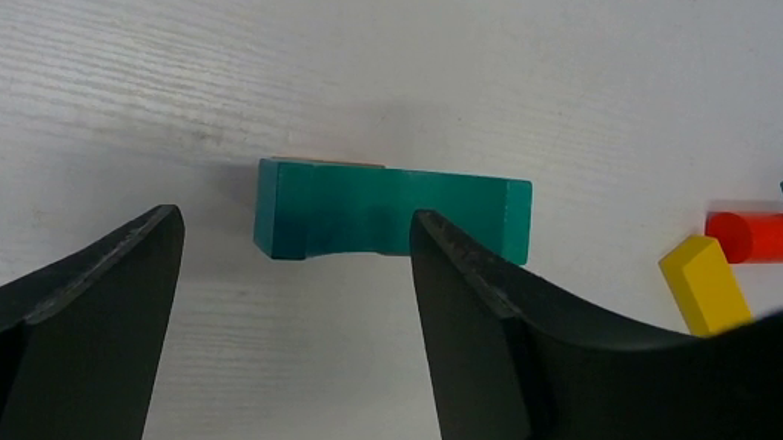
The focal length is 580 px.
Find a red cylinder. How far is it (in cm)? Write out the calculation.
Location: (749, 237)
Edge pixels: (751, 214), (751, 261)
Apparent span = 261 - 214 = 47 px
Real span ≈ 2.1 cm
Distance from the camera = focal length · real span / apparent span = 580 · 2.1 / 47 = 25.9 cm
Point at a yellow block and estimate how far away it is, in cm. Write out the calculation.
Location: (697, 271)
Edge pixels: (675, 299), (731, 273)
Apparent span = √((731 - 675)² + (299 - 273)²) = 62 px
Real span ≈ 2.8 cm
Distance from the camera = focal length · real span / apparent span = 580 · 2.8 / 62 = 26.2 cm
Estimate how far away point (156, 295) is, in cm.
13.0
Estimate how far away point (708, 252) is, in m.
0.26
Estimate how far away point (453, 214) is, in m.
0.16
